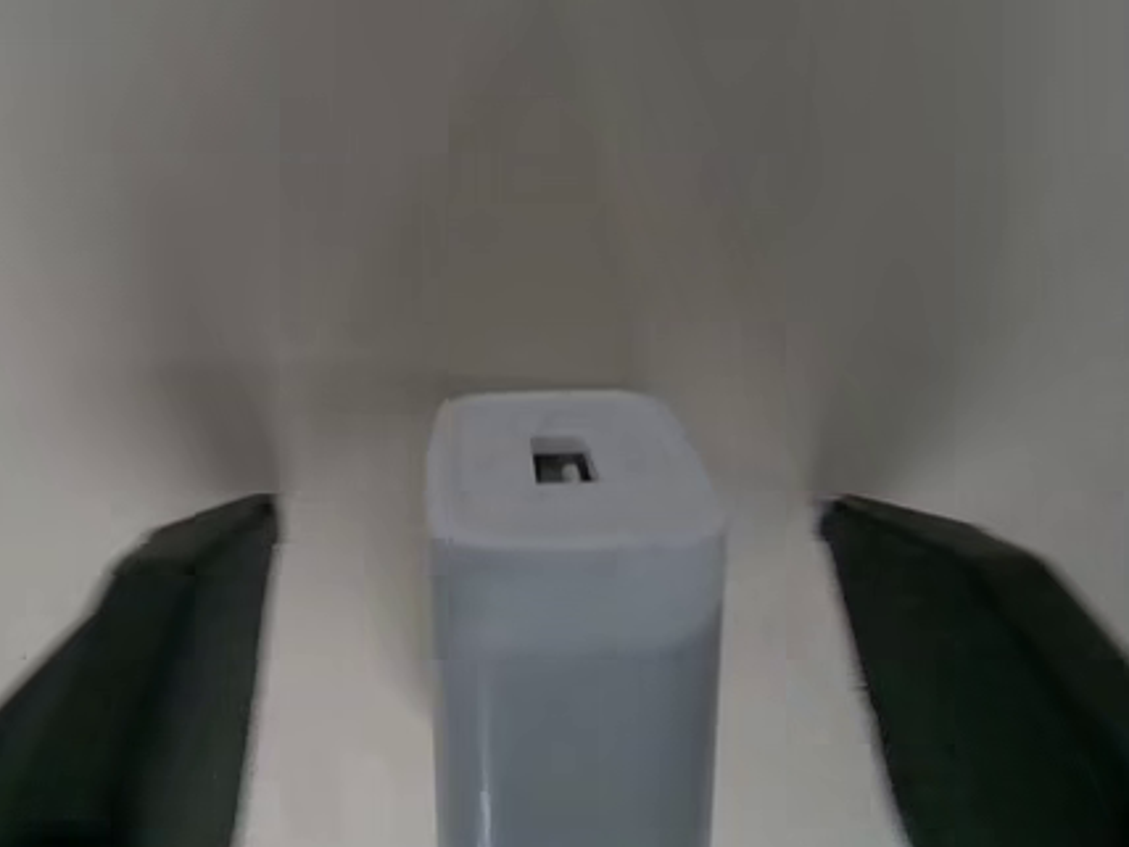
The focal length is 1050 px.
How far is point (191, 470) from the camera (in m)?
0.105
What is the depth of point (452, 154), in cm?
9.3
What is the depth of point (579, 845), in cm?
8.3
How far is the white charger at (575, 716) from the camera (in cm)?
8.2
